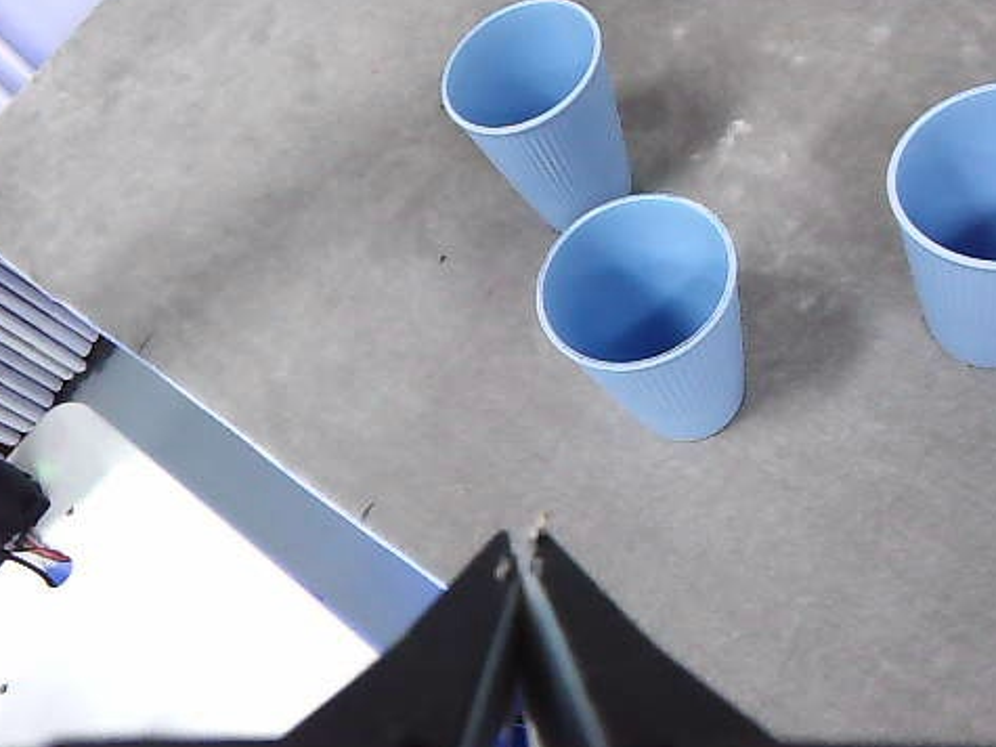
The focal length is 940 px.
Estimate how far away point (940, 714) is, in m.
0.370
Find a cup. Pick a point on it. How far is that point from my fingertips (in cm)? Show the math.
Where the fingertips would meet: pixel (521, 555), depth ≈ 13.4 cm
Cup: pixel (527, 82), depth ≈ 50.7 cm
Forward = object depth - fingertip depth = 50.7 - 13.4 = 37.3 cm
Right of the fingertips ≈ 0.3 cm
Down from the fingertips ≈ -18.1 cm
Total distance = √(forward² + right² + down²) = √(37.3² + 0.3² + (-18.1)²) = 41.5 cm
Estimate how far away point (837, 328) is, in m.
0.457
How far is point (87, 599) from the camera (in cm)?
54.5
